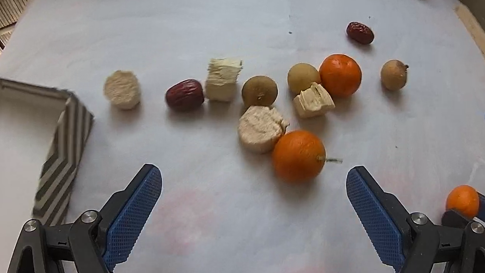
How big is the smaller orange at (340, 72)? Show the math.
True size: about 3.2 cm
Edge pixels: (340, 54), (340, 97)
Size in the image = 97 - 54 = 43 px
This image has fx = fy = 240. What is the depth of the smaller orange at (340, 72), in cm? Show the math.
Depth = focal length * true size / size in the image = 240 * 3.2 / 43 = 17.9 cm
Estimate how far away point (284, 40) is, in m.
0.205
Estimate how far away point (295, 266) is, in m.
0.119
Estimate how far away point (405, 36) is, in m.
0.231
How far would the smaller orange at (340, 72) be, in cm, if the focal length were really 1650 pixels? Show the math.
Depth = focal length * true size / size in the image = 1650 * 3.2 / 43 = 122.8 cm
